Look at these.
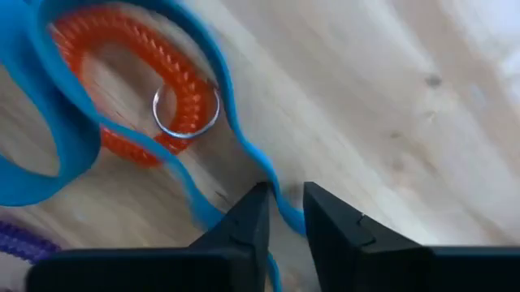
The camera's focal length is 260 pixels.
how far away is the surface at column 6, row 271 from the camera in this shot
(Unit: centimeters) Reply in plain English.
Around 10.7 cm.
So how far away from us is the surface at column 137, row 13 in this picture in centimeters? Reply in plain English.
About 8.6 cm from the camera.
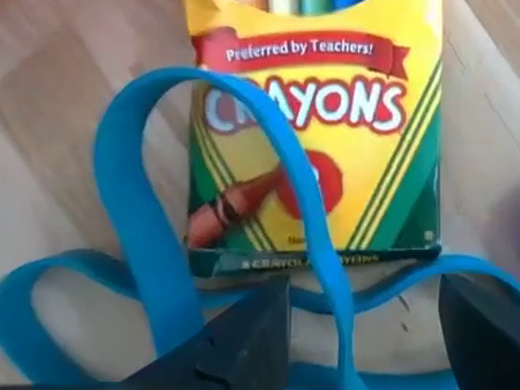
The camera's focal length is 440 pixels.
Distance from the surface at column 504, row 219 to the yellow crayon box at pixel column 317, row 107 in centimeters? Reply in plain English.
Looks like 6.3 cm.
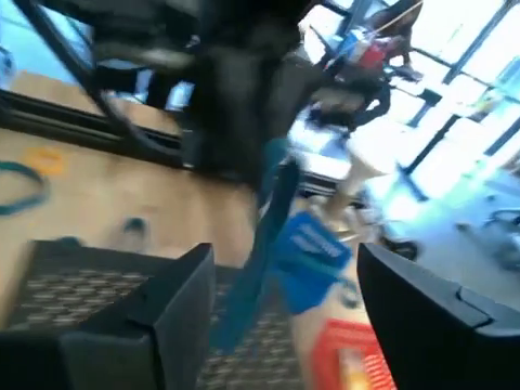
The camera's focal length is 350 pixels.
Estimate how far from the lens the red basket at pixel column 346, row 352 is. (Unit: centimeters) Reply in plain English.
It's roughly 46.9 cm from the lens.
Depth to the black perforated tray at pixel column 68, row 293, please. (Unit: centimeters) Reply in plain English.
The camera is 24.8 cm from the black perforated tray at pixel column 68, row 293.
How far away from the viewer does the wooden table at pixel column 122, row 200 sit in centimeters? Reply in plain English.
51.3 cm or so.
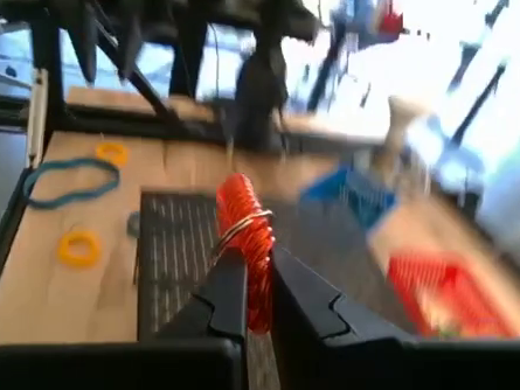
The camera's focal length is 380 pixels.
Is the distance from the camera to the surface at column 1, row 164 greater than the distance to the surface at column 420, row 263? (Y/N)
Y
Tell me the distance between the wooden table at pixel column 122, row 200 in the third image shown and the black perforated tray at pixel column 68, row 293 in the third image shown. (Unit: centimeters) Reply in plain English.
Around 28.0 cm.
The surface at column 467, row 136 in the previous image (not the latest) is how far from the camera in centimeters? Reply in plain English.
Its depth is about 431.2 cm.
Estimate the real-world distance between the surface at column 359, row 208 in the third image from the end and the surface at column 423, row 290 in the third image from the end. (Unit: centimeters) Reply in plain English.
They're about 3.5 cm apart.
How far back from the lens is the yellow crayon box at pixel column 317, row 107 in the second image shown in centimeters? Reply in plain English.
The yellow crayon box at pixel column 317, row 107 in the second image shown sits about 11.1 cm away.
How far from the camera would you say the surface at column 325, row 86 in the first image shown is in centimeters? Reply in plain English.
9.9 cm.
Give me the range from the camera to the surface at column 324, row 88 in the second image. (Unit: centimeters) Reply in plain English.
Estimated at 11.0 cm.
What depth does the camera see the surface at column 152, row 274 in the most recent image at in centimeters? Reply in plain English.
Looks like 28.2 cm.
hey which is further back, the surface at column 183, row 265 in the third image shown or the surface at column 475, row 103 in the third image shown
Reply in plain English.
The surface at column 475, row 103 in the third image shown is deeper.
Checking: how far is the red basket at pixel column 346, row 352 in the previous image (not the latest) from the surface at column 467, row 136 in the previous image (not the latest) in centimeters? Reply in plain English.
465.1 cm
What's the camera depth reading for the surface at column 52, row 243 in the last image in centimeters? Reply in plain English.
The depth is 44.0 cm.
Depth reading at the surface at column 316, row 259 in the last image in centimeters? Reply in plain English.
Depth: 34.7 cm.
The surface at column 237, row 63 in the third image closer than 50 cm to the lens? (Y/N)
Y
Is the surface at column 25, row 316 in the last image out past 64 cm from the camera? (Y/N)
N
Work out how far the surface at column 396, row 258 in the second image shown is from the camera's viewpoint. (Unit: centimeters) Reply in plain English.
It's 11.3 cm away.
